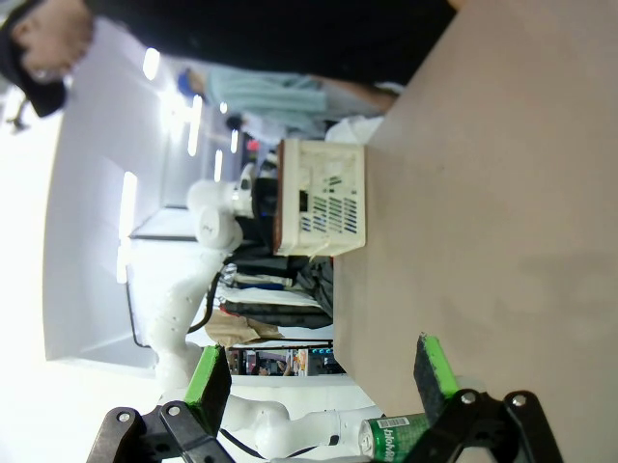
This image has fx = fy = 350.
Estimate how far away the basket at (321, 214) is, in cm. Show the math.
Actual span ≈ 20.4 cm
Edge pixels: (278, 197), (364, 200)
Apparent span = √((364 - 278)² + (200 - 197)²) = 86 px
Depth = focal length × actual span / apparent span = 350 × 20.4 / 86 = 83.0 cm
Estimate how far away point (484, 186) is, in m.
0.356
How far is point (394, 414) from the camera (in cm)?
57.2
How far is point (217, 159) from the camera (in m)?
5.084
